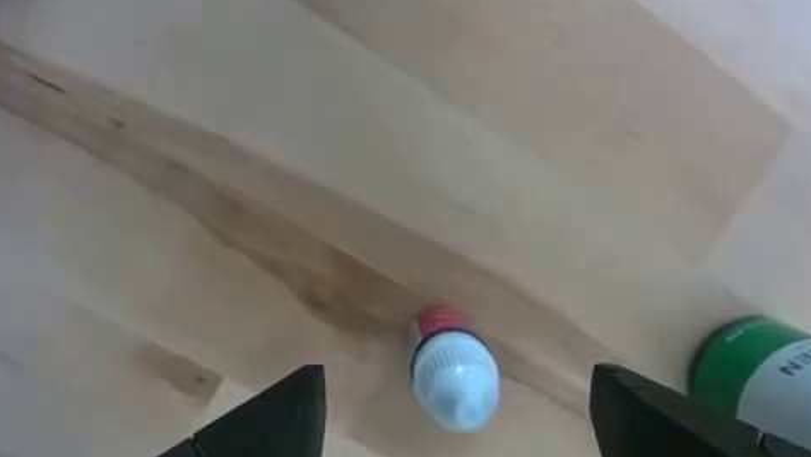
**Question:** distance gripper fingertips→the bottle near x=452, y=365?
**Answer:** 7 mm

